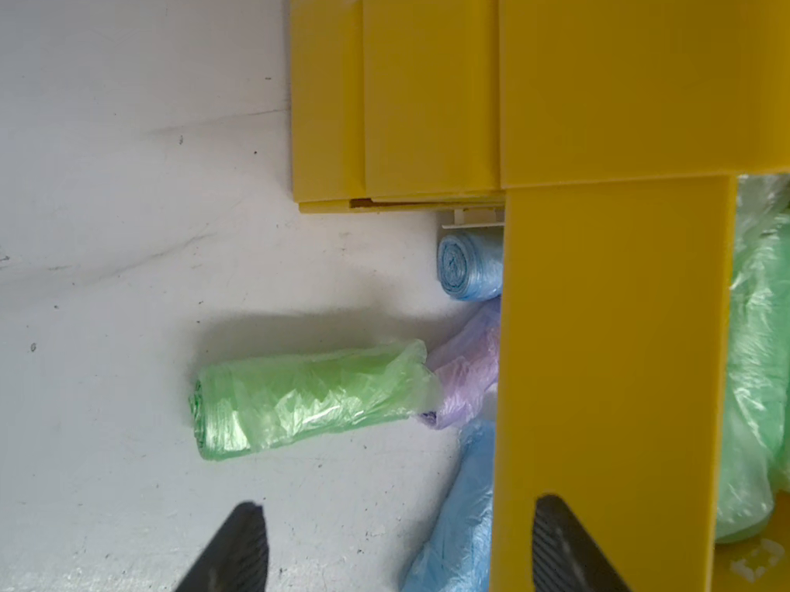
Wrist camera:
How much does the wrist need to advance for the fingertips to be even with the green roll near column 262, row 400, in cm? About 11.2 centimeters along the axis.
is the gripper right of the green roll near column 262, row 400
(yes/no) yes
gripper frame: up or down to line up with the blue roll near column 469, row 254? It's down in the gripper's frame.
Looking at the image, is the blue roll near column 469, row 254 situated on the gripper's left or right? Looks like right.
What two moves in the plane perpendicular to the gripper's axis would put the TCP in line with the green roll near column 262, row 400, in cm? Shift 5.5 centimeters left and 8.4 centimeters down.
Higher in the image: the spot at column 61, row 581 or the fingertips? In the image, the fingertips appear higher than the spot at column 61, row 581.
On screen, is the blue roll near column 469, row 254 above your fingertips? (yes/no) Yes.
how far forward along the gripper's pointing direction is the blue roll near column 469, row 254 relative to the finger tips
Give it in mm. Close to 195 millimeters.
